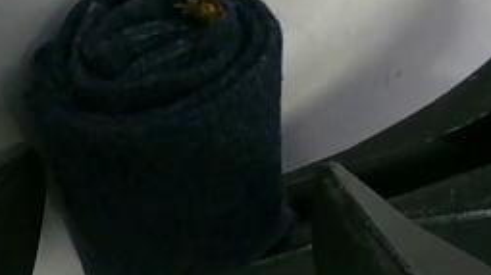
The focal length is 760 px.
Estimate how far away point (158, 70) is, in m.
0.139
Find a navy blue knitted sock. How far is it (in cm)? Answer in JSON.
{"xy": [155, 91], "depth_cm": 13.6}
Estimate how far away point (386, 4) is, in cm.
22.6
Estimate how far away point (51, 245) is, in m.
0.165
